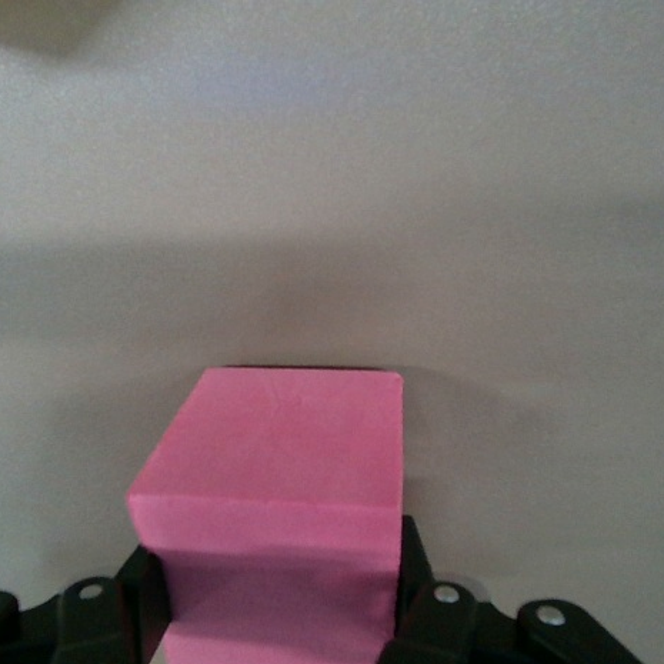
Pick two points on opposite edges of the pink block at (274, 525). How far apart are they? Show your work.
Real size ≈ 5.8 cm
Edges: (134, 522), (401, 529)
Apparent size = √((401 - 134)² + (529 - 522)²) = 267 px
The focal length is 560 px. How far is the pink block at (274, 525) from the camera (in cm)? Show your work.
Distance from the camera = focal length · real size / apparent size = 560 · 5.8 / 267 = 12.2 cm
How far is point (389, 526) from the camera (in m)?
0.113
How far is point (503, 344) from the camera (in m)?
0.163
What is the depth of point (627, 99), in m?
0.137
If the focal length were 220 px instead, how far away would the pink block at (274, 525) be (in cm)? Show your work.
Distance from the camera = focal length · real size / apparent size = 220 · 5.8 / 267 = 4.8 cm
